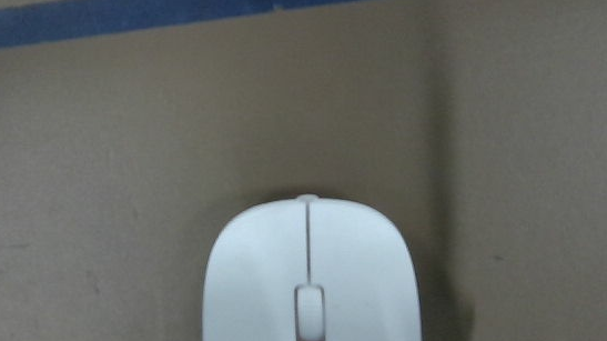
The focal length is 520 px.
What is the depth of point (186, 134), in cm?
14.4
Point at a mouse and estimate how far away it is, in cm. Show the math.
Position in the image: (312, 330)
Edge pixels: (202, 318), (420, 318)
Apparent size = 420 − 202 = 218 px
True size ≈ 5.7 cm
Depth = focal length × true size ÷ apparent size = 520 × 5.7 ÷ 218 = 13.6 cm
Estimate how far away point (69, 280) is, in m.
0.157
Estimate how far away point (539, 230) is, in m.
0.148
